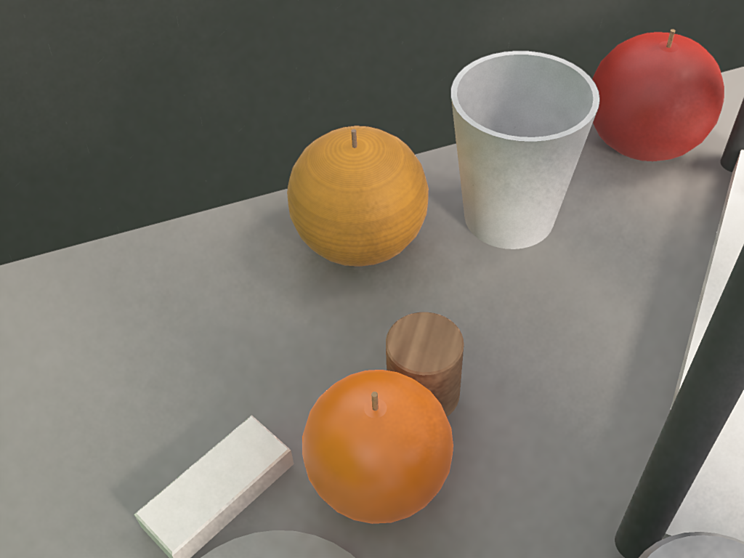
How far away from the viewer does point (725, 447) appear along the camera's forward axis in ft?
1.195

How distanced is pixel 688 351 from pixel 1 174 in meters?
0.596

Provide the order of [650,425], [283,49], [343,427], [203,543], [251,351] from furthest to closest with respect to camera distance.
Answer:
[283,49]
[251,351]
[650,425]
[203,543]
[343,427]

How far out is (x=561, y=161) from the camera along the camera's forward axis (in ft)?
1.358

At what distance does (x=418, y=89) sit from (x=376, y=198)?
44.2 cm

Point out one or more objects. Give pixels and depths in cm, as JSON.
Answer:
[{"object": "cylinder", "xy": [428, 354], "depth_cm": 37.1}]

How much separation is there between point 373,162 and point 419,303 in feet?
0.263

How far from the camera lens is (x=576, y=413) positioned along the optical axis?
1.305ft

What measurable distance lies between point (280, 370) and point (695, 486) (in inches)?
7.82

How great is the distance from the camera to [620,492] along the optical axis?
371mm

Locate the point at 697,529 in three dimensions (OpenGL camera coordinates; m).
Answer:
(0.132, -0.102, -0.340)

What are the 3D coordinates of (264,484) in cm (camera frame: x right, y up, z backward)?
(-4.8, -9.2, -37.4)

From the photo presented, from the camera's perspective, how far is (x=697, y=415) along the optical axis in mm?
265

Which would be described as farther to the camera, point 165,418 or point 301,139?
point 301,139

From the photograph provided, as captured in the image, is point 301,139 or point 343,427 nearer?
point 343,427

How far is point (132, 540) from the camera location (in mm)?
364

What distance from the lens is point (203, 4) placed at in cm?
68.6

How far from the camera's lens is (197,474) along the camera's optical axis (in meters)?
0.367
